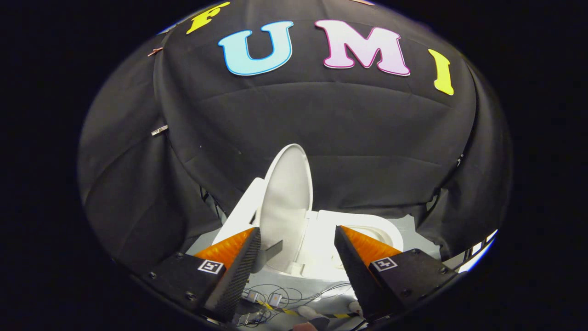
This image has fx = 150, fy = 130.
(1) Tell me the distance from the camera to the white tank-like block at (x=239, y=214).
Solution: 18.4 in
(2) distance from camera to the black cloth wall at (x=321, y=128)?
Solution: 24.5 in
(3) Camera-to-point at (x=381, y=171) range?
Solution: 28.4 in
